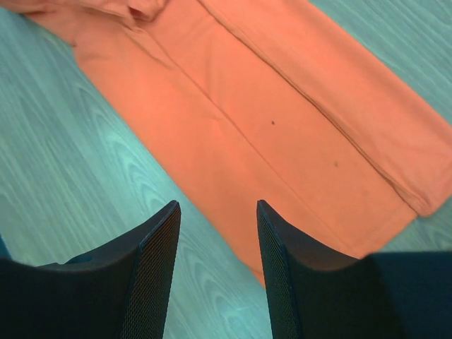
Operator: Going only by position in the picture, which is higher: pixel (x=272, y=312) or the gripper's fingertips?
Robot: the gripper's fingertips
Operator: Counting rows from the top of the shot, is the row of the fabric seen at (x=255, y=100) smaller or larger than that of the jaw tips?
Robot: smaller
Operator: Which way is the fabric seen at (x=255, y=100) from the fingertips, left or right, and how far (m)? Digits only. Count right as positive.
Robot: +0.037
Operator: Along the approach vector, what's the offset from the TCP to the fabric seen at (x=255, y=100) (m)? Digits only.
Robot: 0.183
